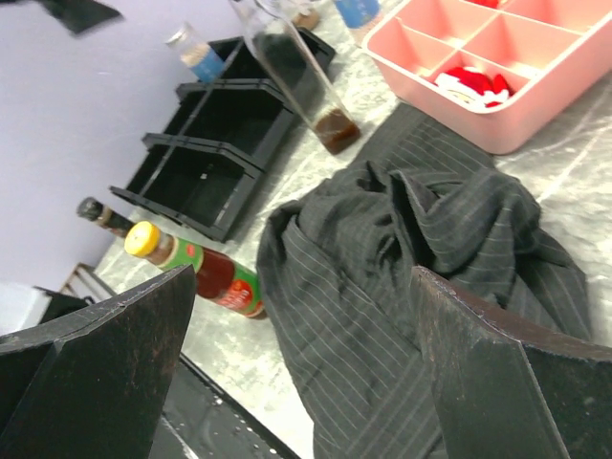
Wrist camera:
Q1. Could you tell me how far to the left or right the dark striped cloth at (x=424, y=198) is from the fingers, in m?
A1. 0.089 m to the right

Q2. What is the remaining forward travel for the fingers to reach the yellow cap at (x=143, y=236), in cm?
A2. 13.0 cm

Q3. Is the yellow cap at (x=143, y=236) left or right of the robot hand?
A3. Left

